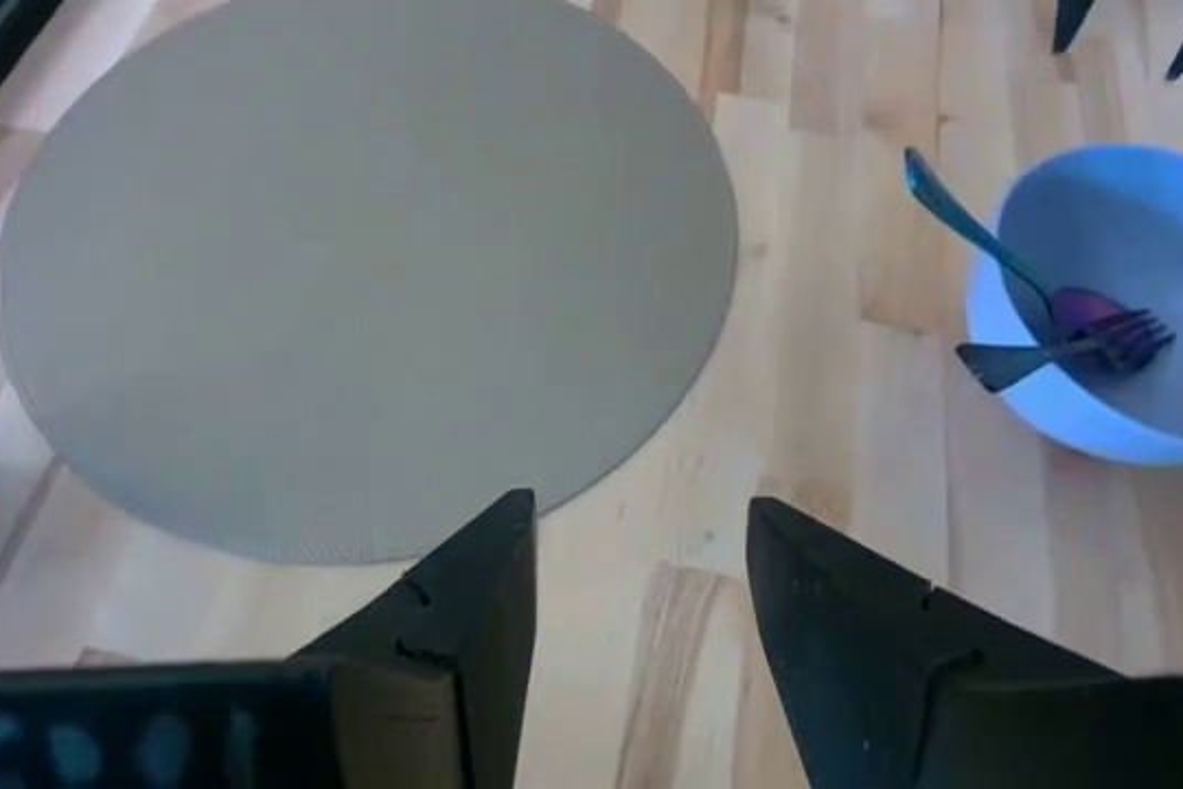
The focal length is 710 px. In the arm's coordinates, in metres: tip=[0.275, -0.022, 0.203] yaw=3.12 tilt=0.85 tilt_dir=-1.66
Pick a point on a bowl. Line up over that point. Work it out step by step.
Bowl: at (1133, 222)
Going straight down, the gripper lands at: (576, 688)
Offset right in the picture ~ 0.264 m
Offset up in the picture ~ 0.204 m
Picture right, in the arm's axes = (cos(yaw), sin(yaw)) = (cos(3.12), sin(3.12)) = (-1.000, 0.022)
Picture up, in the arm's axes = (-sin(yaw), cos(yaw)) = (-0.022, -1.000)
Move = offset right * picture right + offset up * picture up = 0.264 * (-1.000, 0.022) + 0.204 * (-0.022, -1.000) = (-0.268, -0.198) m
Target = tip + move = (0.275, -0.022) + (-0.268, -0.198) = (0.007, -0.220) m
Length of the move = sqrt((-0.268)**2 + (-0.198)**2) = 0.333 m
Already lined up (within 0.02 m)? 0.333 >= 0.02, so no
